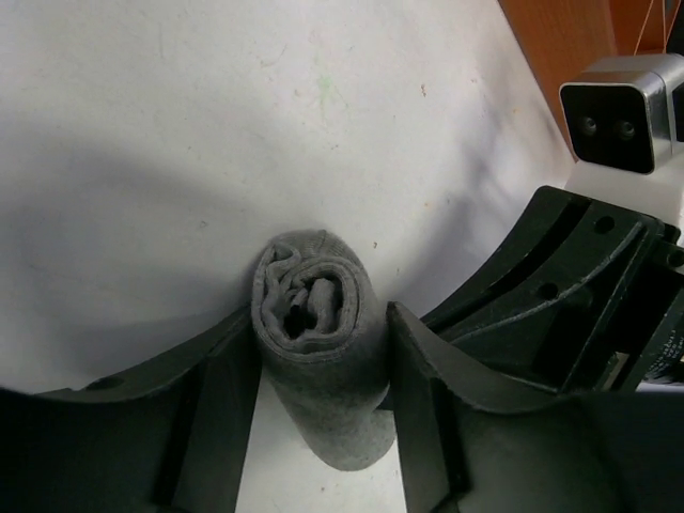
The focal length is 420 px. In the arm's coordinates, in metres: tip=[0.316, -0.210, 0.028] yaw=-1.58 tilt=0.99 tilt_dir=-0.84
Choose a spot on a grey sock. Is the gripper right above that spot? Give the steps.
Grey sock: pixel (316, 310)
Going straight down, the gripper lands at: (323, 308)
Offset right in the image ≈ -0.011 m
Offset up in the image ≈ 0.005 m
Image right, in the arm's axes = (cos(yaw), sin(yaw)) = (cos(-1.58), sin(-1.58)) = (-0.009, -1.000)
Image up, in the arm's axes = (-sin(yaw), cos(yaw)) = (1.000, -0.009)
Move = offset right × image right + offset up × image up = -0.011 × (-0.009, -1.000) + 0.005 × (1.000, -0.009) = (0.005, 0.011) m
Goal = tip + move = (0.316, -0.210) + (0.005, 0.011) = (0.321, -0.199) m
Length of the move = √(0.005² + 0.011²) = 0.012 m
Lined up (within 0.02 m)? 0.012 < 0.02, so yes
